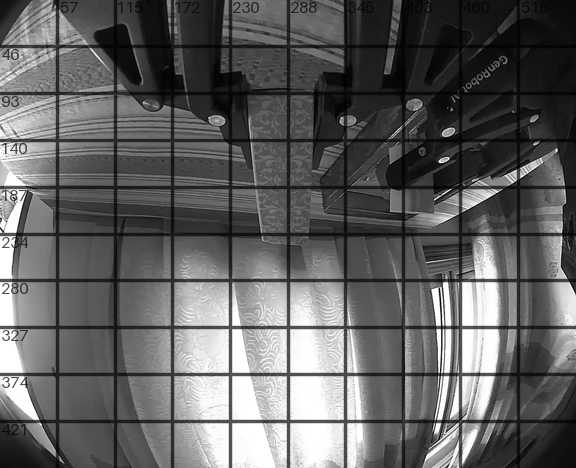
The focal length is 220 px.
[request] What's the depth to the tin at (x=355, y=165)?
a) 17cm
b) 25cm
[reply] b) 25cm
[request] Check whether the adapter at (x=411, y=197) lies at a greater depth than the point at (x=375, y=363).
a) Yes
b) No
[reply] b) No
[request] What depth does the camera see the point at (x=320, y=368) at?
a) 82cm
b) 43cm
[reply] b) 43cm
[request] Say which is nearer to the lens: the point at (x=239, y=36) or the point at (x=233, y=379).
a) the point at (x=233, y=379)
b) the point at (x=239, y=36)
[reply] b) the point at (x=239, y=36)
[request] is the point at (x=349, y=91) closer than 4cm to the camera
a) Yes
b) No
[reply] b) No
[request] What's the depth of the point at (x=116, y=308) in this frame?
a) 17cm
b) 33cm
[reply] b) 33cm
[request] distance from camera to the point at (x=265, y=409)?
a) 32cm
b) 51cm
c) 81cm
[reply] a) 32cm
